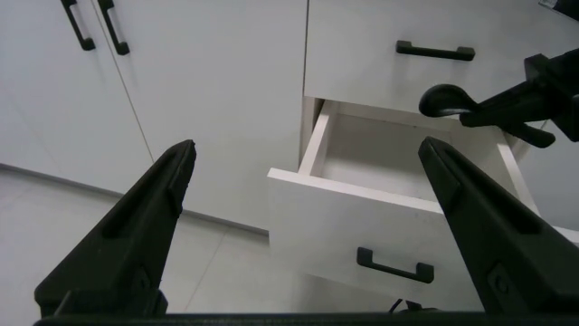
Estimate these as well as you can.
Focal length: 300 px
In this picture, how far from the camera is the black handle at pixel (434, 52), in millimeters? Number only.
407
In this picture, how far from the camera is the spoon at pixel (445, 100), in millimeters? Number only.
298
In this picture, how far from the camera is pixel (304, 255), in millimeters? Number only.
465
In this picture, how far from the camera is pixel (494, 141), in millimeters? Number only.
511
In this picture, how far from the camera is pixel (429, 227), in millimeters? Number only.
358
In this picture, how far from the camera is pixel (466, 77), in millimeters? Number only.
439
